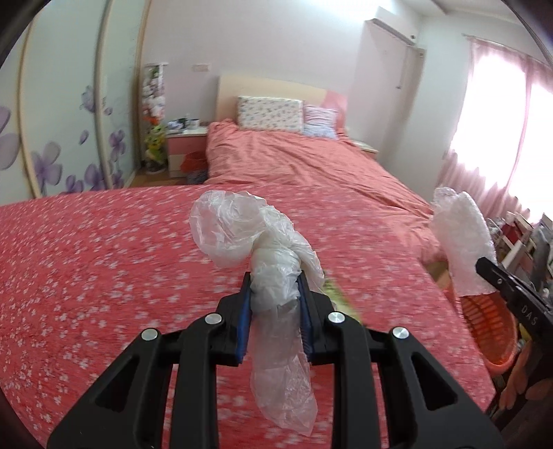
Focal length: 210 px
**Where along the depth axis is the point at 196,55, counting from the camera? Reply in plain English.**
That's 1.5 m.

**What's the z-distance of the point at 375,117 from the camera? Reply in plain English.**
2.5 m.

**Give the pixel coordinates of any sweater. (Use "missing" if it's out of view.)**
missing

